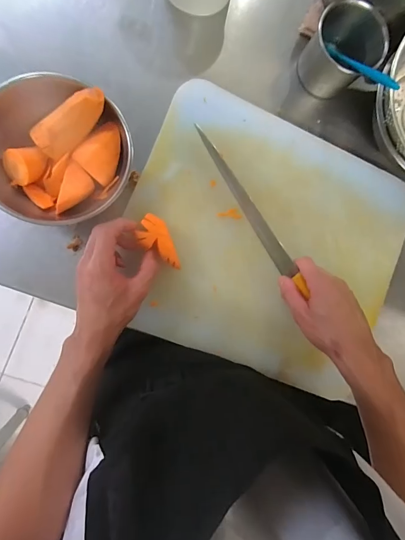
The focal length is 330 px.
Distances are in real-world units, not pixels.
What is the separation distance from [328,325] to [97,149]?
13.23 inches

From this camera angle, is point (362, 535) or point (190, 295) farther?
point (190, 295)

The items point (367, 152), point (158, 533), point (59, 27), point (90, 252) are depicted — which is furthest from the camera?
point (367, 152)

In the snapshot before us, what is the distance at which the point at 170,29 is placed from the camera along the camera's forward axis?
45.4cm

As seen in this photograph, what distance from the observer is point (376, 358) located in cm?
35.2

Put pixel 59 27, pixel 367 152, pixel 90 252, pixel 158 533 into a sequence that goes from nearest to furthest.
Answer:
pixel 158 533 < pixel 90 252 < pixel 59 27 < pixel 367 152

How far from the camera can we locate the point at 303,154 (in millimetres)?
457

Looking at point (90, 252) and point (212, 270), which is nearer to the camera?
point (90, 252)

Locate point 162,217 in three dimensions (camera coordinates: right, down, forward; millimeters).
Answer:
(-52, -71, 428)

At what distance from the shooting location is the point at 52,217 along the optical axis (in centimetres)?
40.9

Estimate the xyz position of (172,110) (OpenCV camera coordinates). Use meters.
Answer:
(-0.040, -0.213, 0.424)

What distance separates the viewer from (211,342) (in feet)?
1.450

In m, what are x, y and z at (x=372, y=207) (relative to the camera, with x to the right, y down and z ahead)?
(0.249, -0.092, 0.468)

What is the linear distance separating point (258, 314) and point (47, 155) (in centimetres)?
33.9

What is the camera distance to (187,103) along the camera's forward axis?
16.71 inches

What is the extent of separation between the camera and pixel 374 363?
348 mm

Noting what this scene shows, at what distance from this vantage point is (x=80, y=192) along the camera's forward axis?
0.395 metres

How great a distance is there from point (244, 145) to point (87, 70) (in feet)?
0.773

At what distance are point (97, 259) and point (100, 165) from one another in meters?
0.126

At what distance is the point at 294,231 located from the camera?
0.446m

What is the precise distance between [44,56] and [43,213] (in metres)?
0.215

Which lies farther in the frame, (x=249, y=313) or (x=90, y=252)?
(x=249, y=313)

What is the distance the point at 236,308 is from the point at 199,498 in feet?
0.840
